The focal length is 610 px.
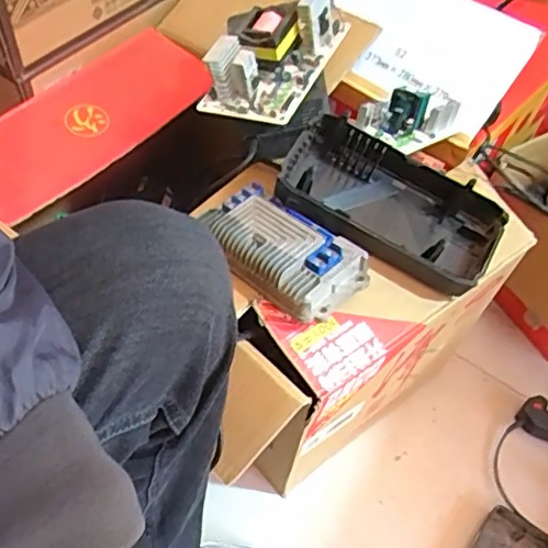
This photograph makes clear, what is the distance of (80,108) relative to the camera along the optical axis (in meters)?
0.803

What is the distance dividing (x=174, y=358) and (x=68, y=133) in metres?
0.540

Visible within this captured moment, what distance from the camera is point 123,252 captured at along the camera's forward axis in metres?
0.329

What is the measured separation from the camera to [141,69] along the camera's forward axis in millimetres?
859

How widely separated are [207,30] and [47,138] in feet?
0.942

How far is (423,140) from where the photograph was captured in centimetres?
74.1

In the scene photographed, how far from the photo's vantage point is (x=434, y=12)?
838mm

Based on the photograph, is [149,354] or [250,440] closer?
[149,354]

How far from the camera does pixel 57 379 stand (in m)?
0.268

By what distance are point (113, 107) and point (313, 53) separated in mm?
265

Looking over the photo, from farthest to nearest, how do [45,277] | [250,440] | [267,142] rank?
[267,142] → [250,440] → [45,277]

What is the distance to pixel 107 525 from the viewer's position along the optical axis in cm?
23.8

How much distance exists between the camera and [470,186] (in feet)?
2.145

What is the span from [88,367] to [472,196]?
0.472 meters

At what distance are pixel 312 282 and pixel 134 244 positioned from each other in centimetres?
24.8

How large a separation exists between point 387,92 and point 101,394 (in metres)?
0.647

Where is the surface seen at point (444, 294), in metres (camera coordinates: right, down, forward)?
(0.162, 0.027, 0.619)

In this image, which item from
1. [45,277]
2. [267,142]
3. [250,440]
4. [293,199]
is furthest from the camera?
[267,142]

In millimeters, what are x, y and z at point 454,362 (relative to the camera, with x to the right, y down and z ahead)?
(258, 138, 914)

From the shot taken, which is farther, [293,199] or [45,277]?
[293,199]

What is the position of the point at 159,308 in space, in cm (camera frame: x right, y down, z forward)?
(-6.2, 2.0, 32.3)

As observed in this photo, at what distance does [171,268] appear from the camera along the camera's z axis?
0.334m
